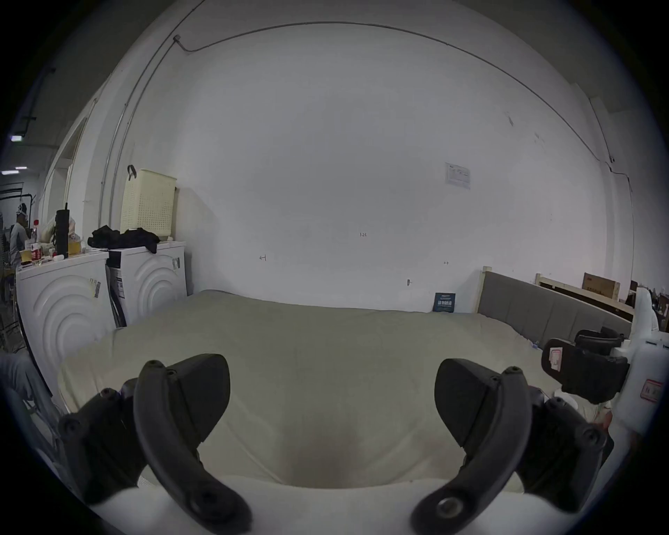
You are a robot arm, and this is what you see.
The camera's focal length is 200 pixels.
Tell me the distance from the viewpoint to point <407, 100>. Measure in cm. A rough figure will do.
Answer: 105
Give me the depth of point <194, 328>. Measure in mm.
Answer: 691
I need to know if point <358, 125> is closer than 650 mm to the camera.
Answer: No
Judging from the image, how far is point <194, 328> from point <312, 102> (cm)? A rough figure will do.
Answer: 156
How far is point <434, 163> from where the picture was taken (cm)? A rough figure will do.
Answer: 113
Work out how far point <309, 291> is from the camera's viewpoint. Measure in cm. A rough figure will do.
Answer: 127
